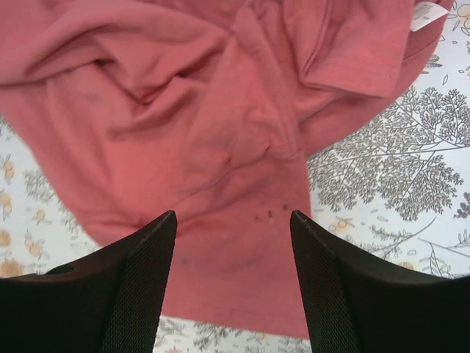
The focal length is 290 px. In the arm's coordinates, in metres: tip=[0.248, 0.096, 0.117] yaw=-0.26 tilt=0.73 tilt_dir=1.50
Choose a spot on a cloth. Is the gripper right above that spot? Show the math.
Cloth: pixel (188, 107)
Where the gripper would land: (253, 184)
Offset right in the image ≈ -0.054 m
Offset up in the image ≈ 0.063 m
Image right, in the arm's axes = (cos(yaw), sin(yaw)) = (cos(-0.26), sin(-0.26)) = (0.966, -0.257)
Image up, in the arm's axes = (-sin(yaw), cos(yaw)) = (0.257, 0.966)
Move = offset right × image right + offset up × image up = -0.054 × (0.966, -0.257) + 0.063 × (0.257, 0.966) = (-0.036, 0.075) m
Target = tip + move = (0.248, 0.096) + (-0.036, 0.075) = (0.212, 0.171) m
Length of the move = √((-0.036)² + 0.075²) = 0.083 m
Lined up (within 0.02 m)? 0.083 ≥ 0.02, so no
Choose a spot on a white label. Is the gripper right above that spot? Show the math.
White label: pixel (428, 11)
Where the gripper would land: (253, 184)
Offset right in the image ≈ 0.115 m
Offset up in the image ≈ 0.121 m
Image right, in the arm's axes = (cos(yaw), sin(yaw)) = (cos(-0.26), sin(-0.26)) = (0.966, -0.257)
Image up, in the arm's axes = (-sin(yaw), cos(yaw)) = (0.257, 0.966)
Move = offset right × image right + offset up × image up = 0.115 × (0.966, -0.257) + 0.121 × (0.257, 0.966) = (0.142, 0.087) m
Target = tip + move = (0.248, 0.096) + (0.142, 0.087) = (0.390, 0.183) m
Length of the move = √(0.142² + 0.087²) = 0.167 m
Lined up (within 0.02 m)? 0.167 ≥ 0.02, so no
